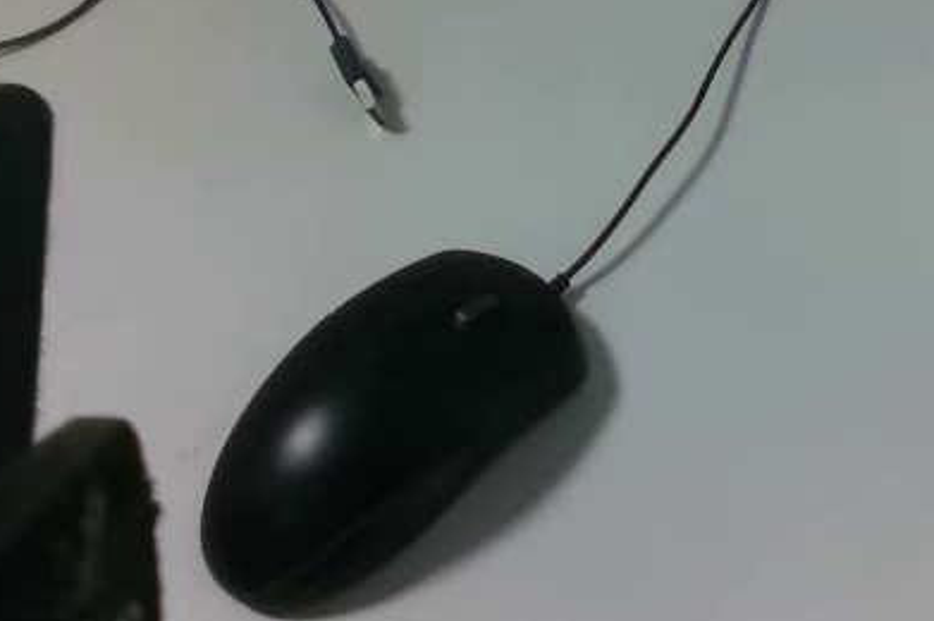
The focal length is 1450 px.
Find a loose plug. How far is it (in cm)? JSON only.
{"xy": [371, 96], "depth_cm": 47.2}
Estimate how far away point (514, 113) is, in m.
0.48
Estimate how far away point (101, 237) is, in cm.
45.4
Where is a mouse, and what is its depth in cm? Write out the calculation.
Pixel: (395, 423)
Opposite edges: (213, 573), (535, 277)
Apparent size = √((535 - 213)² + (573 - 277)²) = 437 px
Actual size ≈ 11.0 cm
Distance from the camera = focal length × actual size / apparent size = 1450 × 11.0 / 437 = 36.5 cm
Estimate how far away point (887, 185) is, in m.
0.45
